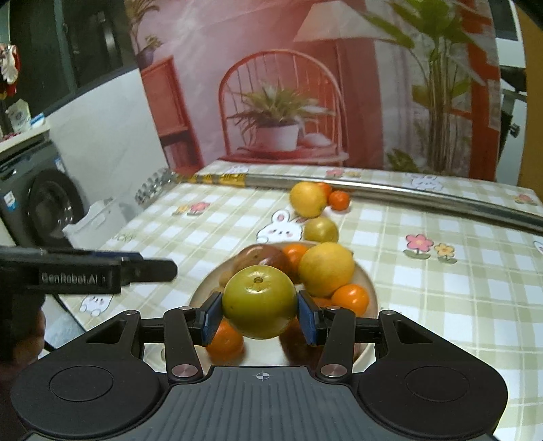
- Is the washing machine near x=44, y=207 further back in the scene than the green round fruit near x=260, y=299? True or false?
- True.
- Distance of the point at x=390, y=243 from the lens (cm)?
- Its depth is about 31.6 centimeters.
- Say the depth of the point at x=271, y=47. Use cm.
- Maybe 59.0 centimeters.
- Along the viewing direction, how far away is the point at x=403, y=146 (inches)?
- Roughly 24.5 inches.
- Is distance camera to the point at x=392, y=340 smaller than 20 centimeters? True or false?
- True.
